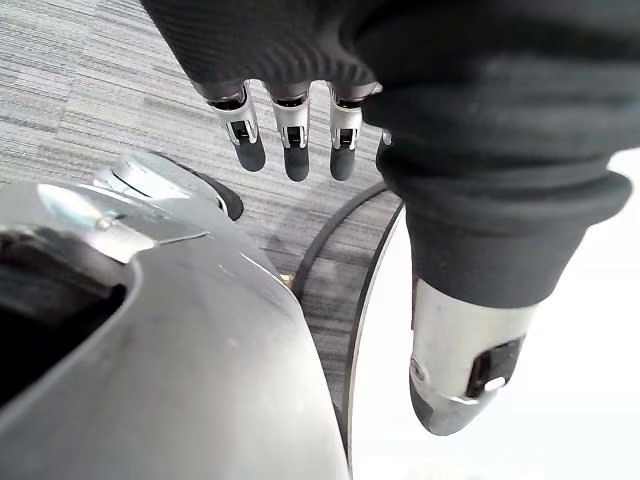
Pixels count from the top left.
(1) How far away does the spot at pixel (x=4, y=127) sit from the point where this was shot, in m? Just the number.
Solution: 0.491
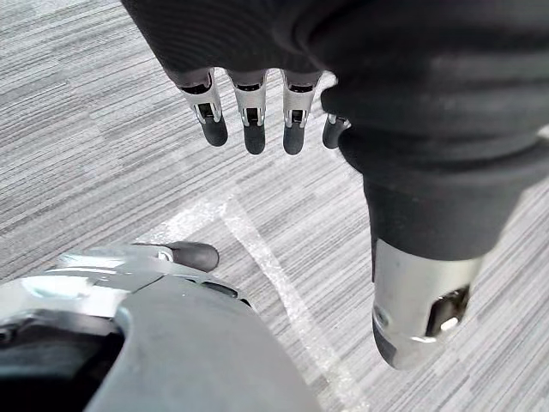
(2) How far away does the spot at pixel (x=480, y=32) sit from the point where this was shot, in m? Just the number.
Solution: 0.041
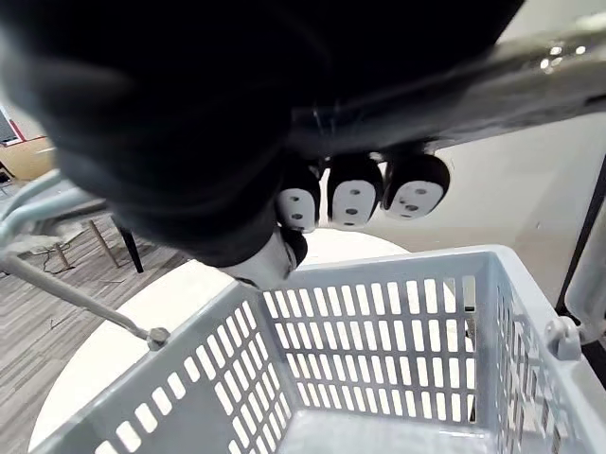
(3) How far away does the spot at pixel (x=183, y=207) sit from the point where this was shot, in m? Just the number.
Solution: 0.063
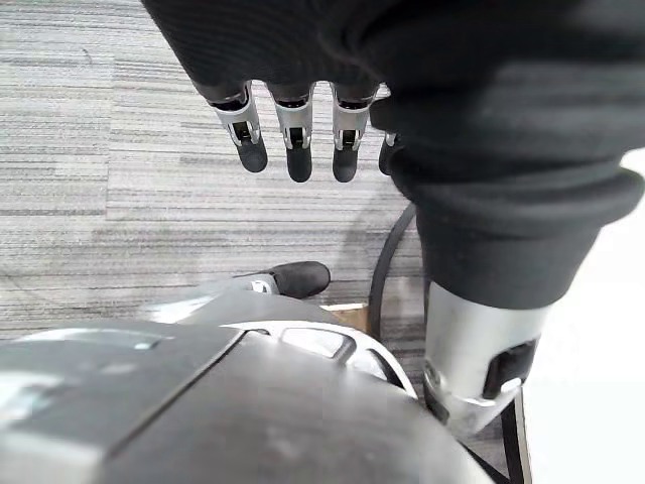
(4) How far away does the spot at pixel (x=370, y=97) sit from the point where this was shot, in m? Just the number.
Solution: 0.141
